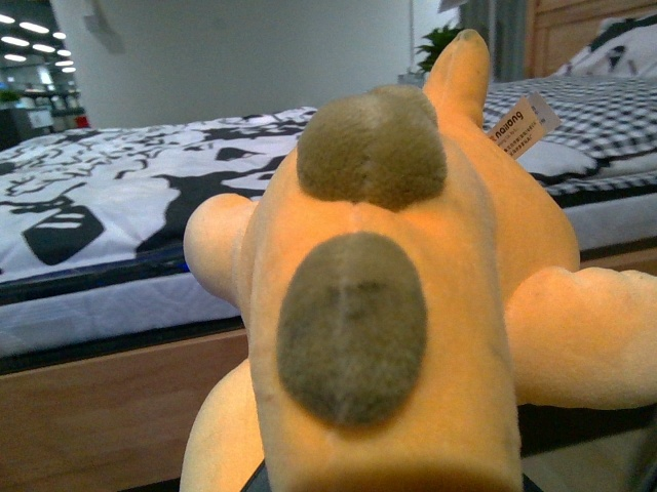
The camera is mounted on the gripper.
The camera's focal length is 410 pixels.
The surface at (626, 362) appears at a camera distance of 104 mm.
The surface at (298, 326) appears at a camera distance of 52 mm.
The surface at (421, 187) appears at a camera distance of 61 mm.
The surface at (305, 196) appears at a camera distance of 63 mm.
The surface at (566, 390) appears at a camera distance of 110 mm.
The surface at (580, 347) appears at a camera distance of 106 mm.
